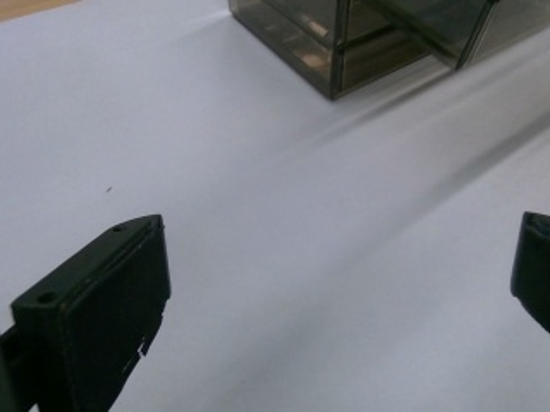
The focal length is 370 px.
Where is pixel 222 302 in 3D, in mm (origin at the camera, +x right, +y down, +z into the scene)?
(-23, 43, 167)

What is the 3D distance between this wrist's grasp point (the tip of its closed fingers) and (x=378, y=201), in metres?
0.09

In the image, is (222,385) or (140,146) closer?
(222,385)

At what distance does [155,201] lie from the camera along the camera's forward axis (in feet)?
0.66

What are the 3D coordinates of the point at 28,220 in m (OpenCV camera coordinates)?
(-0.125, 0.007, 0.197)

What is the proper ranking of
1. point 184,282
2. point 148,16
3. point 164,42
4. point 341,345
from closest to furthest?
point 341,345 → point 184,282 → point 164,42 → point 148,16

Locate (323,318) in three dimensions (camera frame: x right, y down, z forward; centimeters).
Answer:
(2.1, 4.9, 16.0)

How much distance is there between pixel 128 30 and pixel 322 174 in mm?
206

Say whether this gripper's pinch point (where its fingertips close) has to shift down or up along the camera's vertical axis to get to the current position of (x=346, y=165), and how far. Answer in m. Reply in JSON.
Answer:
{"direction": "up", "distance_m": 0.030}

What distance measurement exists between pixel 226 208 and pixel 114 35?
0.19m

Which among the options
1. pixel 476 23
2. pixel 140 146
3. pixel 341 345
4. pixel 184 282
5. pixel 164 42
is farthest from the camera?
pixel 164 42

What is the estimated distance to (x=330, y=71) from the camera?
22.0cm

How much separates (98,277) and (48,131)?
206mm

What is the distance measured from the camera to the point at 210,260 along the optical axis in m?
0.18

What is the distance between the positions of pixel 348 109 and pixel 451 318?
0.14 meters

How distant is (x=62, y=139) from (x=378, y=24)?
198mm

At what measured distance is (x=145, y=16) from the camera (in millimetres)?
309

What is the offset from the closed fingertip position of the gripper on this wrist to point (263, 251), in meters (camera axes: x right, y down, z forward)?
(-0.023, 0.014, 0.068)

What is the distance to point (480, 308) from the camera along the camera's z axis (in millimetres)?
158

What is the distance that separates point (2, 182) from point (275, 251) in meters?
0.16

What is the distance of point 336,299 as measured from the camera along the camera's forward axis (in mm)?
165

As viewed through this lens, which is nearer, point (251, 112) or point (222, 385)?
point (222, 385)

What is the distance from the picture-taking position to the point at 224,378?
0.489 ft

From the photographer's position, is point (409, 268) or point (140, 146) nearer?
point (409, 268)

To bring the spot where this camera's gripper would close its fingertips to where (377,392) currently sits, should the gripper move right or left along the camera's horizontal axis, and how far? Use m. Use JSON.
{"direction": "right", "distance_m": 0.022}

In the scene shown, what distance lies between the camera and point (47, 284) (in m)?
0.06

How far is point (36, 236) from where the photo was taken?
192 mm
